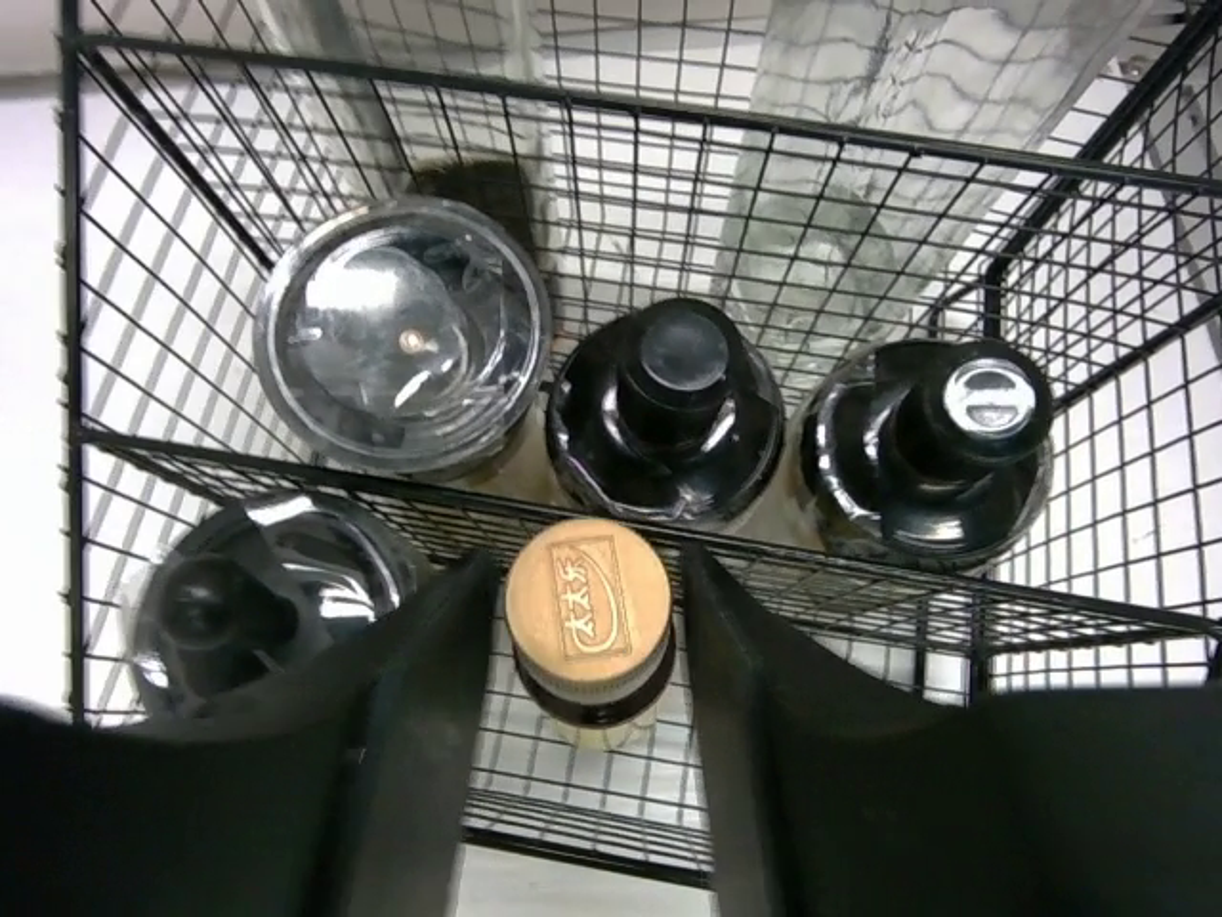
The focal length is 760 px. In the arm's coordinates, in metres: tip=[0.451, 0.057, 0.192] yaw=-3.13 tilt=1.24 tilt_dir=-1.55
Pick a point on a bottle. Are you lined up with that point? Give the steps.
Bottle: pixel (663, 405)
Where the gripper would land if lowered vertically: (588, 561)
Gap right in the image ~ 0.015 m
Gap up in the image ~ 0.028 m
Image right, in the arm's axes = (cos(yaw), sin(yaw)) = (cos(-3.13), sin(-3.13)) = (-1.000, -0.012)
Image up, in the arm's axes = (-sin(yaw), cos(yaw)) = (0.012, -1.000)
Move = gap right * image right + gap up * image up = 0.015 * (-1.000, -0.012) + 0.028 * (0.012, -1.000) = (-0.015, -0.028) m
Goal = tip + move = (0.451, 0.057) + (-0.015, -0.028) = (0.436, 0.029) m
Length of the move = sqrt((-0.015)**2 + (-0.028)**2) = 0.032 m
Lined up (within 0.02 m)? 0.032 >= 0.02, so no
